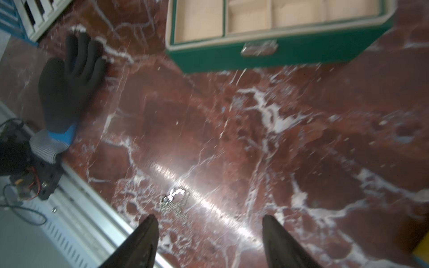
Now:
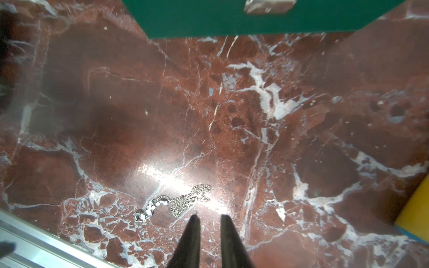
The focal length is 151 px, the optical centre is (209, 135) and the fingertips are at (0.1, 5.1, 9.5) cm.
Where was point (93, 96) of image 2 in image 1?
[146, 111]
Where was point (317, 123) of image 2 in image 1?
[314, 138]
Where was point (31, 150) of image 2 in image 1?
[106, 144]
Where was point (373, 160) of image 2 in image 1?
[380, 179]
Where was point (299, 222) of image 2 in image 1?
[298, 230]
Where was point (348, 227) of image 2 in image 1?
[354, 247]
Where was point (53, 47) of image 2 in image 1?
[128, 80]
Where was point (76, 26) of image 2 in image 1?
[142, 68]
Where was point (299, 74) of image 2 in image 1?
[297, 96]
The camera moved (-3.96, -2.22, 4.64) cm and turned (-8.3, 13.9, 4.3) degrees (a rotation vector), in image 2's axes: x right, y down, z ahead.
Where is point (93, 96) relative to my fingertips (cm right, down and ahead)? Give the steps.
Match in image 1: (146, 111)
Lens distortion: small
Corrected for the turn = (146, 111) rotated by (8.3, -13.9, -4.3) degrees = (91, 90)
Parallax in y = 90 - 96 = -6 px, too small to triangulate
Depth by eye ≈ 17.4 cm
Right of the camera ≈ -13.4 cm
Down from the camera ≈ -4.1 cm
Offset = (right, down, depth) - fingertips = (-13.4, -4.1, 17.4) - (0.1, 5.1, 9.5) = (-13.5, -9.2, 7.9) cm
Would the fingertips close on that exact spot? no
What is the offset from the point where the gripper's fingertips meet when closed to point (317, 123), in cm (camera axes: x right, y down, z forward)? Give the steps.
Match in image 1: (314, 138)
Lens distortion: small
Corrected for the turn = (314, 138) rotated by (8.3, -13.9, -4.3) degrees = (267, 111)
Parallax in x = 267 - 317 = -50 px
Pixels from centre = 267 - 209 = 58 px
Depth = (focal length · move right - pixels from centre · move ahead) / parallax = (151 · (-3.96) - 58 · 4.64) / (-50) = (-597.96 - 269.12) / (-50) = -867.08 / (-50) = 17.3 cm
Right of the camera ≈ 12.3 cm
Down from the camera ≈ -1.2 cm
Offset = (right, down, depth) - fingertips = (12.3, -1.2, 17.3) - (0.1, 5.1, 9.5) = (12.2, -6.3, 7.8) cm
Would the fingertips close on that exact spot? no
